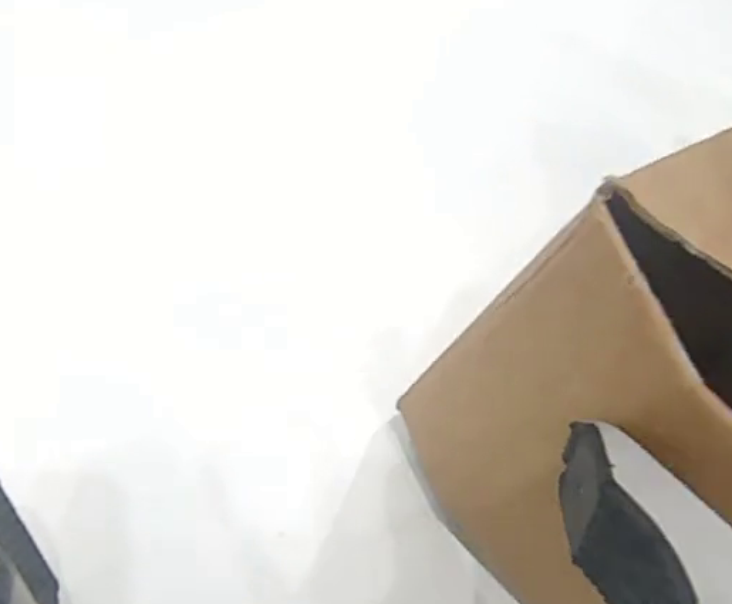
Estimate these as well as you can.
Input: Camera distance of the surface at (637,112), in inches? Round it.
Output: 12 in
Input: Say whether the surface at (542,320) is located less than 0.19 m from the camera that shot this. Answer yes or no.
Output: yes
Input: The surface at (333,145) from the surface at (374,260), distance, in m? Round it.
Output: 0.05 m
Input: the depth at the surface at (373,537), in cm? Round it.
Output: 15 cm
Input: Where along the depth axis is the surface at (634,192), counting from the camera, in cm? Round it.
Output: 12 cm
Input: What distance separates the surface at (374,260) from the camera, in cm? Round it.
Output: 21 cm
